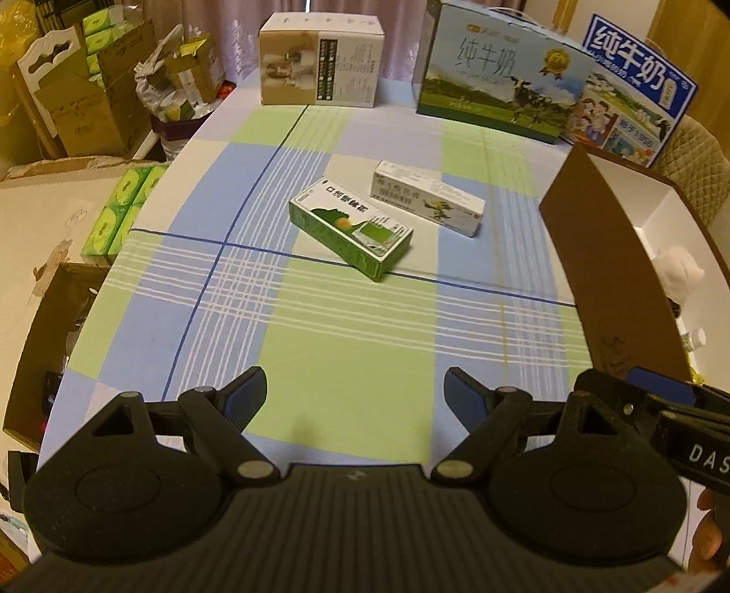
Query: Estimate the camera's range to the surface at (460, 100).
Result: Its depth is about 466mm.
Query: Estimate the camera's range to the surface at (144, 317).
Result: Its depth is about 276mm.
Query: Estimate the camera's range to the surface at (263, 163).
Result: Its depth is about 397mm.
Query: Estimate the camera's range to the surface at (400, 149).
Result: Its depth is about 438mm.
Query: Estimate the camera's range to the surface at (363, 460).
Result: Its depth is about 234mm.
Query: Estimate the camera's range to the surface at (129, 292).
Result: Its depth is about 287mm.
